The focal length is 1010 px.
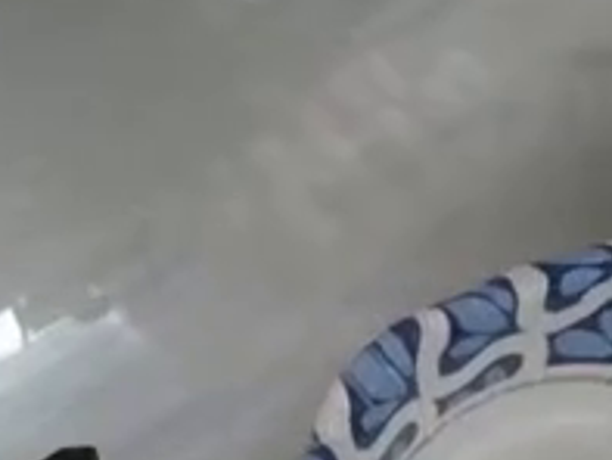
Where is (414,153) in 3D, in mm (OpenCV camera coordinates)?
(29, -20, 269)

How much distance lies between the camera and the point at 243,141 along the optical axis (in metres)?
0.258

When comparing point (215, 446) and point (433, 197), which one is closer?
point (215, 446)

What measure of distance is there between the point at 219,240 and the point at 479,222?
70 mm

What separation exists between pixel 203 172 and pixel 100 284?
0.126 feet

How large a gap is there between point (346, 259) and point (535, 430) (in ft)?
0.208

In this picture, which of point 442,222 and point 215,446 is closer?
point 215,446

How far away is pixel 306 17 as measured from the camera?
27.2 centimetres

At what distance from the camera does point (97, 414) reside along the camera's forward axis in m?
0.229

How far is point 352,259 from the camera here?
10.11 inches

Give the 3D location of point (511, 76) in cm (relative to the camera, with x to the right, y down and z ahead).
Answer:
(5.6, -4.2, 28.3)

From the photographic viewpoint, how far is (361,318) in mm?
253

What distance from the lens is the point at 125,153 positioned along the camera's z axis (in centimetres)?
24.9

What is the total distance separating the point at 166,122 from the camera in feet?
0.834

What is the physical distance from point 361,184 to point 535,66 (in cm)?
6.4

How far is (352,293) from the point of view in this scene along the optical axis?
25.4cm

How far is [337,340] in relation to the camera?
25.0cm

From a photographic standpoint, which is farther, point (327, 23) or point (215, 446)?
point (327, 23)

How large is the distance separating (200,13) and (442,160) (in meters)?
0.074

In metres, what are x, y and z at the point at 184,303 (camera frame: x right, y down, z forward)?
(-0.029, 0.018, 0.242)

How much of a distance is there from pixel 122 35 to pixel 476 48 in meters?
0.096
